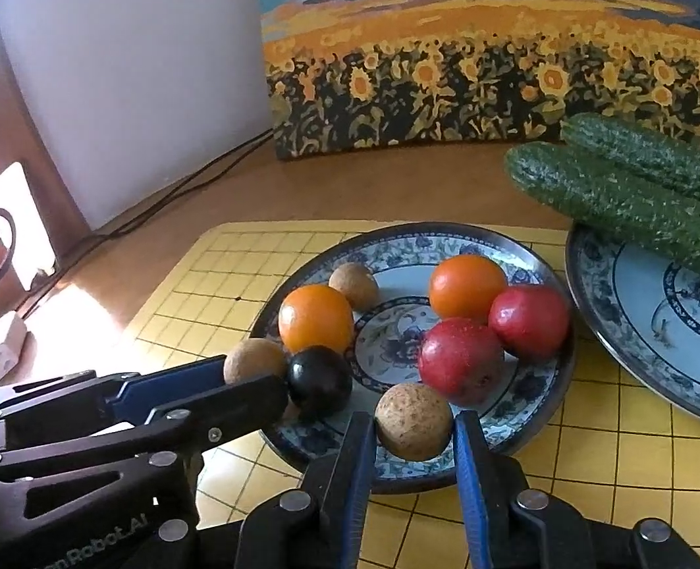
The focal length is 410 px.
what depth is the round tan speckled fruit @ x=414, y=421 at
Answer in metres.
0.108 metres.
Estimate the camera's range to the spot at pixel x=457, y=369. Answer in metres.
0.132 metres.
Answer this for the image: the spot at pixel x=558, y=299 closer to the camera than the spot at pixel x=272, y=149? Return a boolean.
True
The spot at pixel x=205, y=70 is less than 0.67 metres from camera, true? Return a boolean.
True
